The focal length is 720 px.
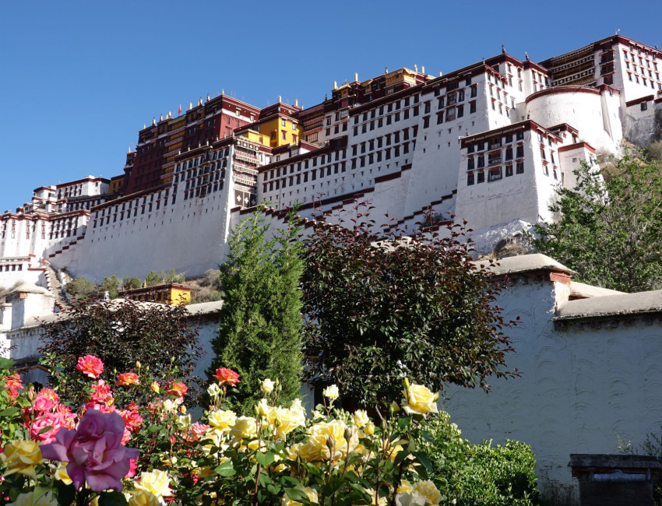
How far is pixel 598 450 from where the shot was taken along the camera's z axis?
30.0 feet

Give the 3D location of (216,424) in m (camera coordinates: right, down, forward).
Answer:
(-0.55, 0.83, 3.49)

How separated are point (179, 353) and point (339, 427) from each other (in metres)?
9.32

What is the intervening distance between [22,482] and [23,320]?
17.5 meters

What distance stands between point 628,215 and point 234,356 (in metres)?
17.7

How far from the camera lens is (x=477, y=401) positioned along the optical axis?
404 inches

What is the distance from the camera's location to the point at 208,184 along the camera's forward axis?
187ft

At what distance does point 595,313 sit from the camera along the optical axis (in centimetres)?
937

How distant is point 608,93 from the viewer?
47812 mm

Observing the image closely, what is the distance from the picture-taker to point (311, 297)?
920 centimetres

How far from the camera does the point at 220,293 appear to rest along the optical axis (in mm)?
45250

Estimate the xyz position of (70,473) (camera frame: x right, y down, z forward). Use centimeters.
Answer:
(-80, 67, 221)

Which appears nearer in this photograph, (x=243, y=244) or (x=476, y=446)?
(x=476, y=446)

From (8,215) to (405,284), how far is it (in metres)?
71.4

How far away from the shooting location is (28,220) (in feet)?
235

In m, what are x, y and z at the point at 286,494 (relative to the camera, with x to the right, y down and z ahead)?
(-0.17, 0.94, 2.83)

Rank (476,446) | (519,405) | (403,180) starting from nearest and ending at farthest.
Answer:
(476,446)
(519,405)
(403,180)

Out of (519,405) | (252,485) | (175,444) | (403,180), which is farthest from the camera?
(403,180)

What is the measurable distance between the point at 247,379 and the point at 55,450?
22.4 ft

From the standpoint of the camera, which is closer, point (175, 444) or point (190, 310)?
point (175, 444)

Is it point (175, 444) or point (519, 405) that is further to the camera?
point (519, 405)

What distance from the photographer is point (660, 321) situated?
8914mm

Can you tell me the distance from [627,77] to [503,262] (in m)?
45.4
